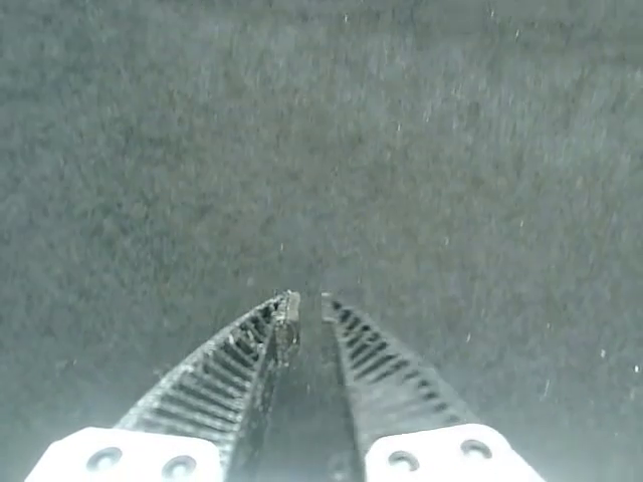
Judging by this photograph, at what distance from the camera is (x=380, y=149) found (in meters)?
0.16

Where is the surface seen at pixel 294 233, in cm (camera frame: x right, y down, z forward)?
(-0.8, 0.0, 15.6)

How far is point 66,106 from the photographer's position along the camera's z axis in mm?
163

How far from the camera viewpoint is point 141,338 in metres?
0.15

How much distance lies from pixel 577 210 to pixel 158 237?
5.62 inches

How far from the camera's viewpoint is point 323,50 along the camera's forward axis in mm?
166

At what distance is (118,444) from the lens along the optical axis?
76mm

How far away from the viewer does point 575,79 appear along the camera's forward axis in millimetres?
164

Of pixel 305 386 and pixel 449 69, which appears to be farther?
pixel 449 69

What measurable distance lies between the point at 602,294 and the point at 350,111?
4.12 inches

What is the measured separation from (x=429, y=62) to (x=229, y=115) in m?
0.07

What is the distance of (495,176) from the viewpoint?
0.519 feet

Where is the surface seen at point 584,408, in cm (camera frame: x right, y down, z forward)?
(8.5, 5.6, 14.6)

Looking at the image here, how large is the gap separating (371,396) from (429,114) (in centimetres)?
10.6

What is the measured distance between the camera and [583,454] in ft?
0.47

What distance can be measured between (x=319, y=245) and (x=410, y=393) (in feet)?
0.23

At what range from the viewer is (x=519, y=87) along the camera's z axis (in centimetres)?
16.3

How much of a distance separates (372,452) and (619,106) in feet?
0.50

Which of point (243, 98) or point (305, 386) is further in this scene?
point (243, 98)

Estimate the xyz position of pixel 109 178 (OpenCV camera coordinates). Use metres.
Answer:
(-0.072, -0.019, 0.159)
